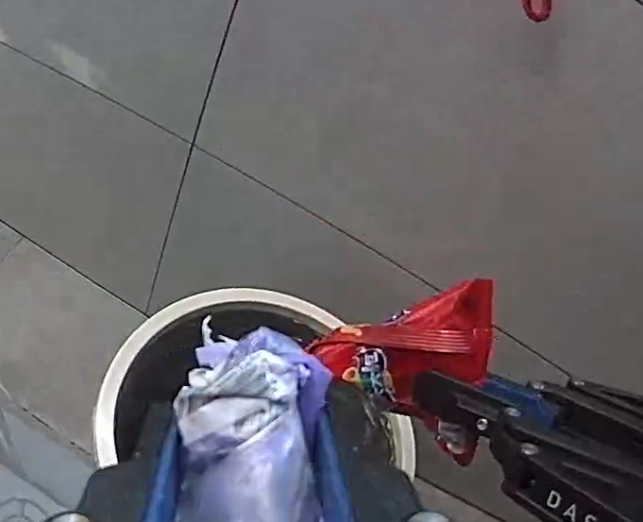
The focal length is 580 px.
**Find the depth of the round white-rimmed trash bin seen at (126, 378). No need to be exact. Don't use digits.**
forty centimetres

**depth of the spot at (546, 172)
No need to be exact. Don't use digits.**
forty centimetres

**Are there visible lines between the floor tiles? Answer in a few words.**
Yes, thin dark lines.

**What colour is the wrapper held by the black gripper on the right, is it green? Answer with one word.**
Red

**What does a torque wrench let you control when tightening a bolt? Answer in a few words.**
How much torque is applied

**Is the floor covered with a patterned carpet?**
No, it's plain grey tiles.

